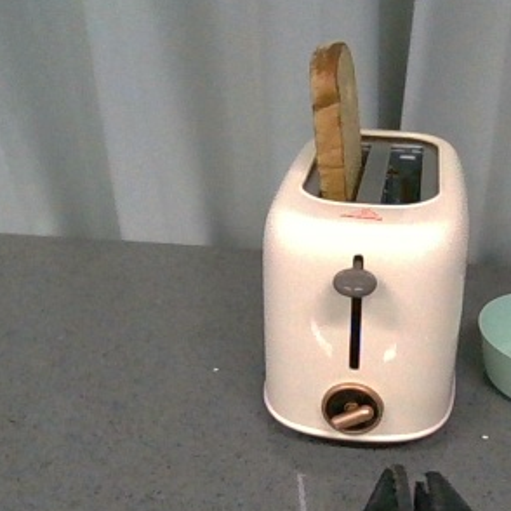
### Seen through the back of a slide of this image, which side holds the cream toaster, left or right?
Left.

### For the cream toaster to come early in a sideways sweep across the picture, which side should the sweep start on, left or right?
Right.

